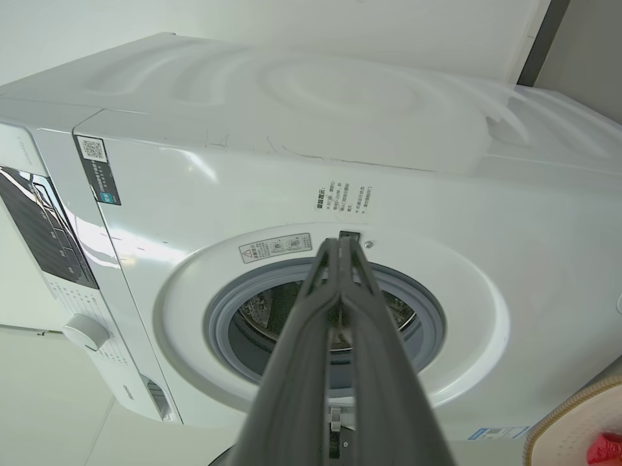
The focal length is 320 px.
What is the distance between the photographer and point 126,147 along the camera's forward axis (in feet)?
0.898

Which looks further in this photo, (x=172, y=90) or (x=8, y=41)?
(x=8, y=41)

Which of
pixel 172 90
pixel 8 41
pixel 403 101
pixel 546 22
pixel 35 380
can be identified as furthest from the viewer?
pixel 35 380

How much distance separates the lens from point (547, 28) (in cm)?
68.1

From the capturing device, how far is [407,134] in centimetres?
33.6

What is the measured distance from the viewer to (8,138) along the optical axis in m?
0.283

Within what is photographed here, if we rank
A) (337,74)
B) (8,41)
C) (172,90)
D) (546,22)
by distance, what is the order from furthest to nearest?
(8,41) > (546,22) > (337,74) > (172,90)

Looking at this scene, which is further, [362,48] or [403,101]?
[362,48]

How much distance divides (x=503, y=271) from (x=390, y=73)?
44.6cm

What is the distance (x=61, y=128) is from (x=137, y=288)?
0.624 feet

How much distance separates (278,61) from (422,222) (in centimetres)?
42.0

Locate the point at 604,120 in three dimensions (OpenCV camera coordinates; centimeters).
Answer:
(53.0, -20.5, 51.9)

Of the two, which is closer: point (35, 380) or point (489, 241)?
point (489, 241)

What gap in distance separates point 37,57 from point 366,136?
0.934m

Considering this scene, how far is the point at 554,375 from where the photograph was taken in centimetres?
47.9

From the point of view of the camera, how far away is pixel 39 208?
13.05 inches

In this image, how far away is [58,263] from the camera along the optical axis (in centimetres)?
38.4

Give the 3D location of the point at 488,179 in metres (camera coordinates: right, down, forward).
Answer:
(0.159, -0.048, 0.273)

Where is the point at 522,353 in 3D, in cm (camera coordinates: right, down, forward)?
(30.7, 17.6, 43.7)

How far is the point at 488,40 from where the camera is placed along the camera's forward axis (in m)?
0.715

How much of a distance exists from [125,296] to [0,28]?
2.775ft

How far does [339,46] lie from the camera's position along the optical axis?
75.2 centimetres

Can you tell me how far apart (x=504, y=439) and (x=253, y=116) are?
82.8cm
